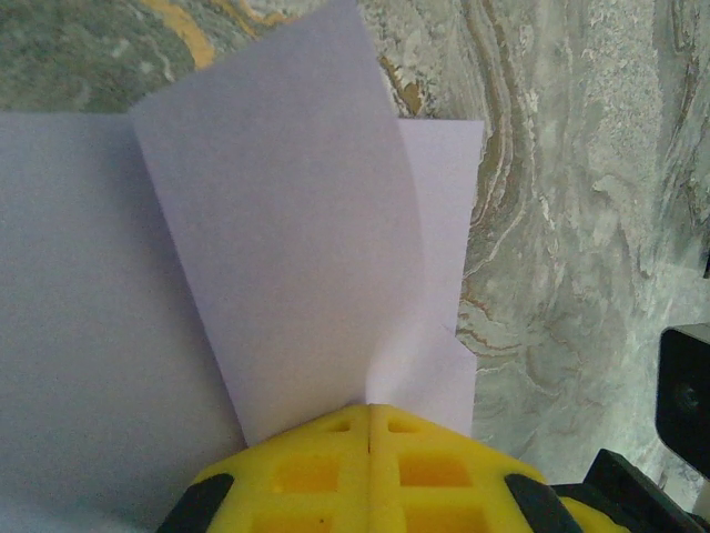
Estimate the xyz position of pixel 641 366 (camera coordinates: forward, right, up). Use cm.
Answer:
(28.4, 18.5, -6.6)

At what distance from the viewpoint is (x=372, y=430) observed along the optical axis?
7.8 centimetres

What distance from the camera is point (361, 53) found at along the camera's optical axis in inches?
2.68

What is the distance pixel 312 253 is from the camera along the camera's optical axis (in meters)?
0.070

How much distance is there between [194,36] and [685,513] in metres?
0.189

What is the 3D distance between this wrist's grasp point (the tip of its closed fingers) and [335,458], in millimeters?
24

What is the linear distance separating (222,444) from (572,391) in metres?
0.173

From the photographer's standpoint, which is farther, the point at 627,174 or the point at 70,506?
the point at 627,174

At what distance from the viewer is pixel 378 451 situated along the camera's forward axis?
70 mm

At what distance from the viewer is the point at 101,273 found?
5.3 centimetres

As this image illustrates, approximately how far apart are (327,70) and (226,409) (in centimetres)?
5.5

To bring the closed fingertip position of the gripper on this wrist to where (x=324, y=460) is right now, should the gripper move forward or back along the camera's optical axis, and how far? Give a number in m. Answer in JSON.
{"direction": "back", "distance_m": 0.022}

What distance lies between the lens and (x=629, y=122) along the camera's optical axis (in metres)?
0.158

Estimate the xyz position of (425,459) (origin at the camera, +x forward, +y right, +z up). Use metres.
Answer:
(0.072, 0.011, -0.032)

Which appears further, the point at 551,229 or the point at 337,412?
the point at 551,229

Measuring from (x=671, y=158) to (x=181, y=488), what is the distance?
0.242 metres

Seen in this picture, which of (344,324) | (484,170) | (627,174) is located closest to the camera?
(344,324)

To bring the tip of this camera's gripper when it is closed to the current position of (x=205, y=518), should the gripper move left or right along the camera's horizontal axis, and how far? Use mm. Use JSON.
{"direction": "left", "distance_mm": 21}

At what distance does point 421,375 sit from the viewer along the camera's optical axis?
0.102 metres

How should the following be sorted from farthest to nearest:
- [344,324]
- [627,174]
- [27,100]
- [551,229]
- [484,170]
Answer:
[627,174], [551,229], [484,170], [344,324], [27,100]

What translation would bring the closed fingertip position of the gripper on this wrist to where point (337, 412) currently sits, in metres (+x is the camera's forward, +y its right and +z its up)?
(-0.007, -0.006, 0.006)

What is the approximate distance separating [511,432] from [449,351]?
0.071m

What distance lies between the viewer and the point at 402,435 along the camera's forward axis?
76 mm

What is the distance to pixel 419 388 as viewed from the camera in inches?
4.05

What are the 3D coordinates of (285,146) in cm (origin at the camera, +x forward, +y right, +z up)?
(6.2, -1.1, 1.7)

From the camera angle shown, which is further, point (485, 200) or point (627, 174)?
point (627, 174)

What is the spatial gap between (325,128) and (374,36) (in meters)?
0.019
